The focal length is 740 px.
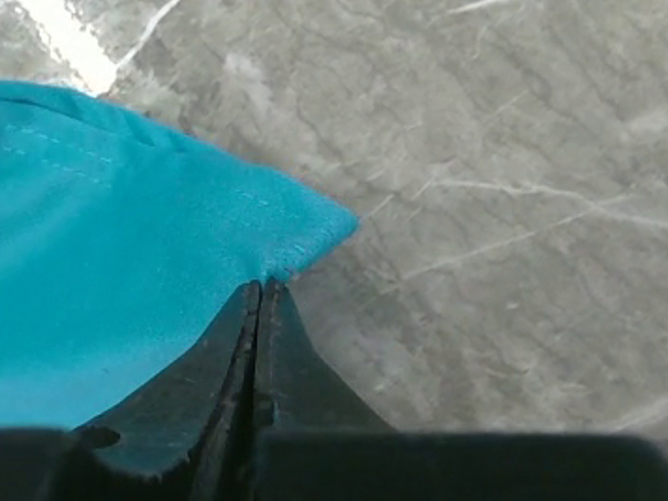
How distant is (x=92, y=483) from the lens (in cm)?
3.8

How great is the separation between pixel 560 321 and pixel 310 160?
9.8cm

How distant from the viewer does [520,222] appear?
24.0 cm

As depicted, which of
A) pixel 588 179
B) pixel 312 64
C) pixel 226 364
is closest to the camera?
pixel 226 364

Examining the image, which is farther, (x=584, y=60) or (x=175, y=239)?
(x=584, y=60)

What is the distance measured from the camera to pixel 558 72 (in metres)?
0.237

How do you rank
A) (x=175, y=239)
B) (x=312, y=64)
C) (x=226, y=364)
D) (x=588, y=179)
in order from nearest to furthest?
(x=226, y=364) → (x=175, y=239) → (x=312, y=64) → (x=588, y=179)

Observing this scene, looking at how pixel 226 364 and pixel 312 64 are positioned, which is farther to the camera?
pixel 312 64

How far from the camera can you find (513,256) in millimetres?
241

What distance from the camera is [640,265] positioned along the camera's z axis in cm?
25.1

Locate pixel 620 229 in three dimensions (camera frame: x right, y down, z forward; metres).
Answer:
(0.094, -0.007, 0.247)

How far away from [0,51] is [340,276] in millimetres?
120

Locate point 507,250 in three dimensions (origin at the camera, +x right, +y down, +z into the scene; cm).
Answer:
(5.5, 0.0, 24.0)

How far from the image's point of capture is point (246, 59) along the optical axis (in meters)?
0.216

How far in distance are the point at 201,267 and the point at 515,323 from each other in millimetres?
107

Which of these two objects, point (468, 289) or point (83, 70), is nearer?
point (83, 70)

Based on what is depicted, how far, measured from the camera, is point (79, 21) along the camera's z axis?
0.672 feet

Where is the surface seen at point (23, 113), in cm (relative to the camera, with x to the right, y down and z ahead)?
(-8.5, -3.8, 19.6)

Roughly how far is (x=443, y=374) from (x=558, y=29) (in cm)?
11.6

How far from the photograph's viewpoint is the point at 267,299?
13.5 cm

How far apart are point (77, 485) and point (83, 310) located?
172 mm

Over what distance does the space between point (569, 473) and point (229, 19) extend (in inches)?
7.88

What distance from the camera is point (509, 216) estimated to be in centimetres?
23.9
